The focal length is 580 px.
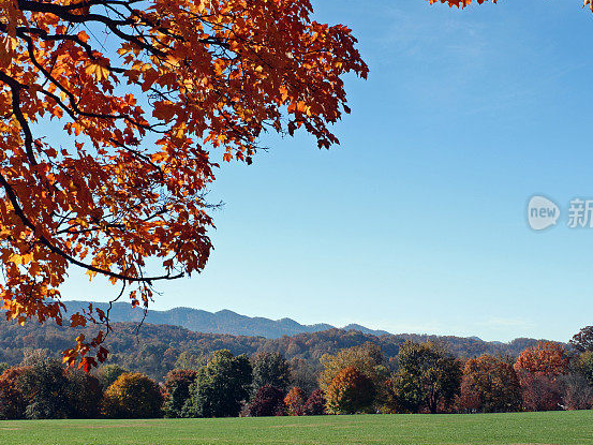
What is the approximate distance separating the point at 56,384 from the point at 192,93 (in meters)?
72.0

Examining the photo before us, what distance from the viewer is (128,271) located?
825 centimetres

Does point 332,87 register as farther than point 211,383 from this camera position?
No

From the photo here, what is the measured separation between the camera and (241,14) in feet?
21.5

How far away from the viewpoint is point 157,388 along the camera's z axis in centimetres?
7792

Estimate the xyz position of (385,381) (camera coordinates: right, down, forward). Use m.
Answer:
(11.72, 20.81, 75.48)

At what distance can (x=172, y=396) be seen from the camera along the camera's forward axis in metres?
75.5

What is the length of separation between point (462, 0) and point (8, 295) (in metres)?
7.10

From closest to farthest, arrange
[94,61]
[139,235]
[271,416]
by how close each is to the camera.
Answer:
[94,61] < [139,235] < [271,416]

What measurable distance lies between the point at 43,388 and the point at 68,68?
70.6 m

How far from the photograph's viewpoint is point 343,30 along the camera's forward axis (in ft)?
23.1

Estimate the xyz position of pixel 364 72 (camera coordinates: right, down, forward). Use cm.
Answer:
(84, -186, 709)

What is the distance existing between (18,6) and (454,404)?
75.2m

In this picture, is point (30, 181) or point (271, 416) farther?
point (271, 416)

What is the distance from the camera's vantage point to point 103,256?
8521 mm

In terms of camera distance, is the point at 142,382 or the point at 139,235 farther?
the point at 142,382

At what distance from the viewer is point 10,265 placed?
7.68 metres

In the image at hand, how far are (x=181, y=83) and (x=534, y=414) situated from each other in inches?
2466

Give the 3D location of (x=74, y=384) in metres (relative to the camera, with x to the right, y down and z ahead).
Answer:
(-26.30, 19.25, 71.11)

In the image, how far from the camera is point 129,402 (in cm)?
7416

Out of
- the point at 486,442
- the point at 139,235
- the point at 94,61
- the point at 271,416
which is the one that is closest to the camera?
the point at 94,61

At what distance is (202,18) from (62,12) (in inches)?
52.7

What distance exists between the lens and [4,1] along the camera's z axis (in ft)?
15.7
